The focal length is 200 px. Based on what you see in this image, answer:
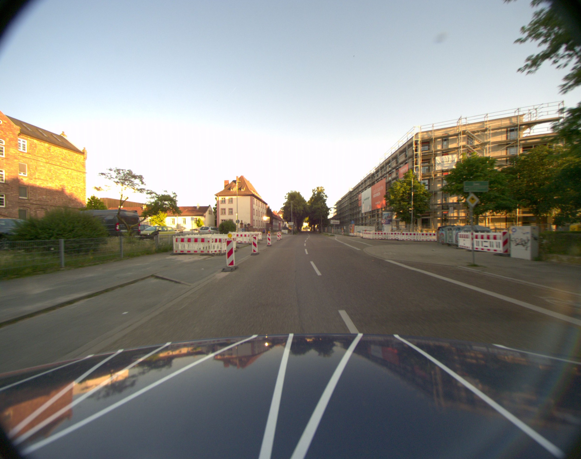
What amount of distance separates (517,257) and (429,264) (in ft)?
13.3

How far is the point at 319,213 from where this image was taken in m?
67.0

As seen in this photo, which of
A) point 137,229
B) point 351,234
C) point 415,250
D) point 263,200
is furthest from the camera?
point 263,200

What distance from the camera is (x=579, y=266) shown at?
7370mm

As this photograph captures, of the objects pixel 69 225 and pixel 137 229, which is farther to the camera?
pixel 137 229

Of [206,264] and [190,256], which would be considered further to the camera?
[190,256]

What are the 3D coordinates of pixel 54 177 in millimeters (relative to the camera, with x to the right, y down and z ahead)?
(-43735, -10033, 37579)

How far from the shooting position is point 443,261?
30.5 ft

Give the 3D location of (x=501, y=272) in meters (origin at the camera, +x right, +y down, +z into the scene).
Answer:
(7.50, 1.45, 7.27)

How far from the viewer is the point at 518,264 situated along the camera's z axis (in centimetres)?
849

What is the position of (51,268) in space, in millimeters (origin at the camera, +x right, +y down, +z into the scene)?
(-8703, 1346, 7404)

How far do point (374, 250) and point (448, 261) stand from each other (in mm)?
5369

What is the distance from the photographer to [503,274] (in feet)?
22.8

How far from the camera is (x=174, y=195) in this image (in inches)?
591

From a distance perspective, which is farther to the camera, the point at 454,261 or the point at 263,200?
the point at 263,200

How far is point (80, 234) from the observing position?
9009 mm

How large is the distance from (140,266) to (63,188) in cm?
4838

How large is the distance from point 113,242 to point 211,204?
54719 millimetres

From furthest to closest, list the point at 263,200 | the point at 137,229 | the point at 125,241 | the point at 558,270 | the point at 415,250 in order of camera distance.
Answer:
the point at 263,200
the point at 137,229
the point at 415,250
the point at 125,241
the point at 558,270

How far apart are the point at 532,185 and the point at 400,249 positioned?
76.3ft

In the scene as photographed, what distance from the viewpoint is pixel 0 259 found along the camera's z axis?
279 inches

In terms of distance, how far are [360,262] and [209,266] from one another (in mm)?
7011

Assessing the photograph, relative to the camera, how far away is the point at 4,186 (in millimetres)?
31094
